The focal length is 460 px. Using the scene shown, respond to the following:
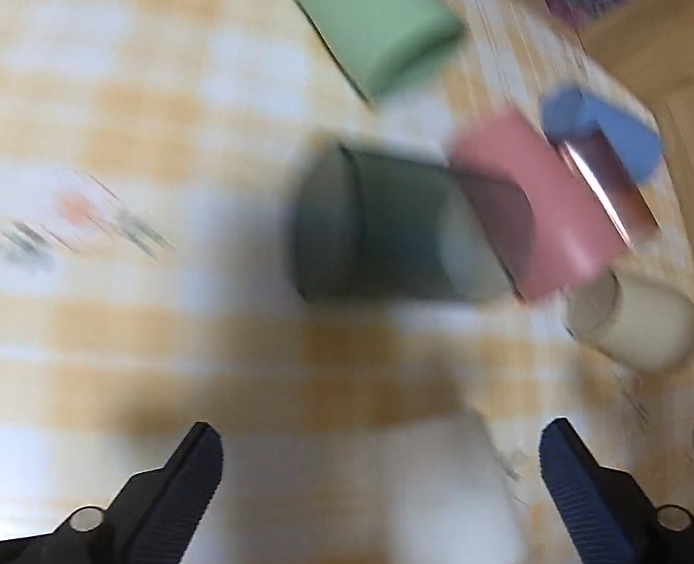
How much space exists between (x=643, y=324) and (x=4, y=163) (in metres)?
0.356

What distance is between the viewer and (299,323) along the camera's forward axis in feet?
0.643

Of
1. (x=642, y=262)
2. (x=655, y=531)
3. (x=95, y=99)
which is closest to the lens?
(x=655, y=531)

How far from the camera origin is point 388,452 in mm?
193

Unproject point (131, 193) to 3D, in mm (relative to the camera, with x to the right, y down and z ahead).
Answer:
(-89, -37, 174)

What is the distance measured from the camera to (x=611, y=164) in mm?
271

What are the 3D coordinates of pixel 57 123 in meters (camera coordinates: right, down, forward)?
(-0.126, -0.069, 0.164)

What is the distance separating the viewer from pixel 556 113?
34.1 cm

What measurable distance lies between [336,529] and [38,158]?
0.652 ft

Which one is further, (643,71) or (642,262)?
(643,71)

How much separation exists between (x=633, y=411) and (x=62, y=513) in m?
0.383

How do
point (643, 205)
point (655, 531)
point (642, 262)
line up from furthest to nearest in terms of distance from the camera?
point (642, 262) → point (643, 205) → point (655, 531)

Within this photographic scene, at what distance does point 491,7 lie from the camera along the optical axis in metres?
0.388

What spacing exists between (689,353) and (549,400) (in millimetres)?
124

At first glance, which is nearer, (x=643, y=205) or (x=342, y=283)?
(x=342, y=283)

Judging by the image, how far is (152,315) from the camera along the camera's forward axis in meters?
0.166

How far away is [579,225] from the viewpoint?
21.8 cm

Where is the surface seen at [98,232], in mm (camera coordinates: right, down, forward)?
(-98, -20, 163)

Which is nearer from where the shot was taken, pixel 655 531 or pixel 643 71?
pixel 655 531

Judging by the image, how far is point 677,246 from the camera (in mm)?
469

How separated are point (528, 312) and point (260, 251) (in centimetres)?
17.1

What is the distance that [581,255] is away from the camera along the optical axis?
0.709 feet
